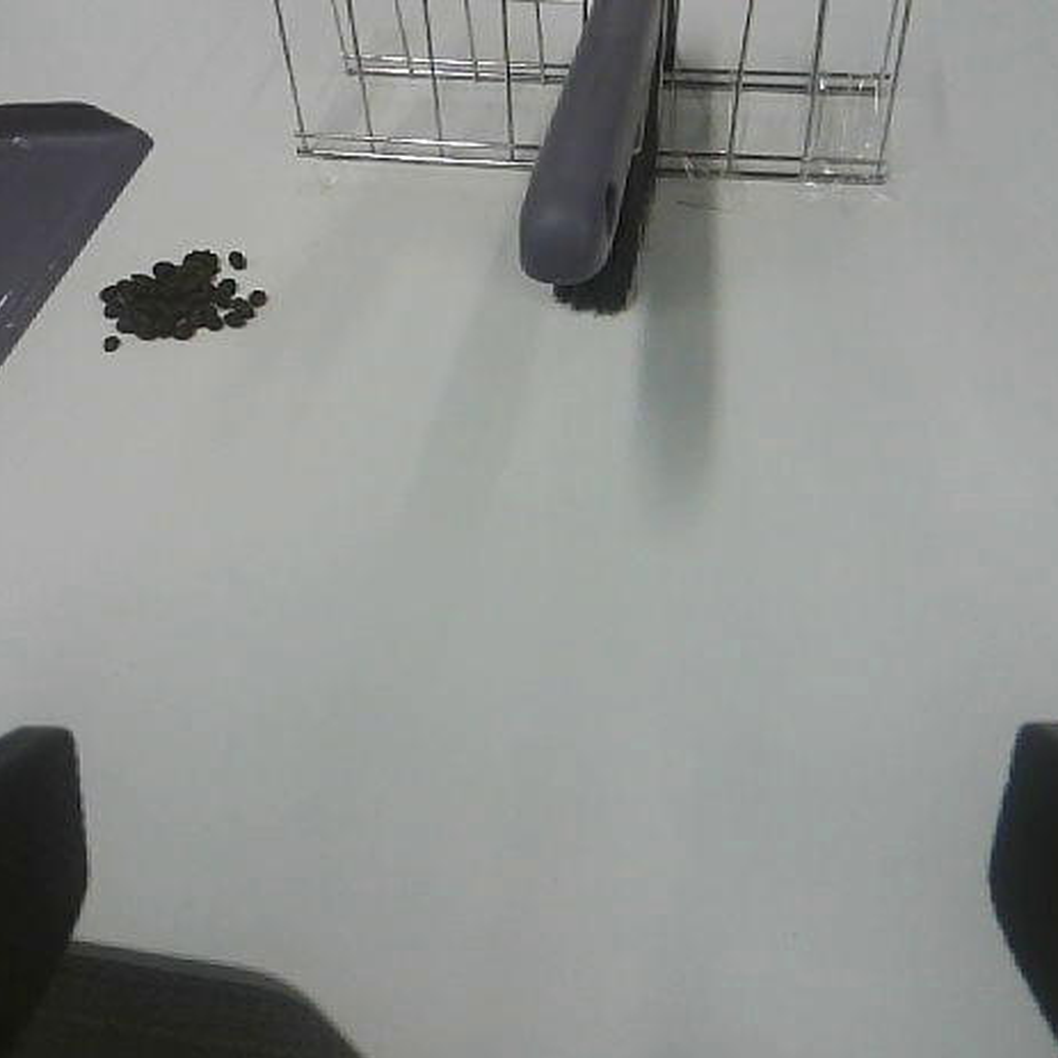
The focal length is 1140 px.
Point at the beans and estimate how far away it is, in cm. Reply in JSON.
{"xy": [181, 295], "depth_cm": 51.8}
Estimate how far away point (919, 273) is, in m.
0.514
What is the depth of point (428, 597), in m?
0.411
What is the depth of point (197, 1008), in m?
0.327
